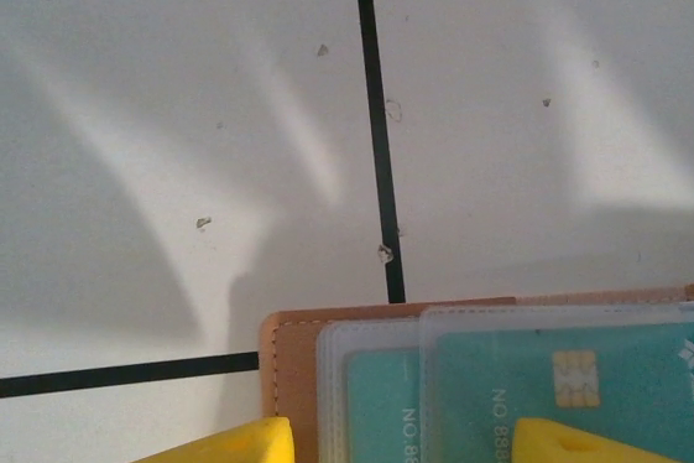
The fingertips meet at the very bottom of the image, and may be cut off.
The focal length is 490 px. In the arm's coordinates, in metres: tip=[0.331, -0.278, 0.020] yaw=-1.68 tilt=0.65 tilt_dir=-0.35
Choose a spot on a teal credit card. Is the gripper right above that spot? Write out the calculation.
Teal credit card: at (384, 376)
Spot straight below the gripper: (400, 443)
Offset right in the image ≈ -0.002 m
Offset up in the image ≈ 0.012 m
Image right, in the arm's axes = (cos(yaw), sin(yaw)) = (cos(-1.68), sin(-1.68)) = (-0.109, -0.994)
Image up, in the arm's axes = (-sin(yaw), cos(yaw)) = (0.994, -0.109)
Move = offset right * image right + offset up * image up = -0.002 * (-0.109, -0.994) + 0.012 * (0.994, -0.109) = (0.012, 0.001) m
Target = tip + move = (0.331, -0.278) + (0.012, 0.001) = (0.343, -0.277) m
Distance to move = sqrt(0.012^2 + 0.001^2) = 0.012 m
Lined up (within 0.02 m)? 0.012 < 0.02, so yes
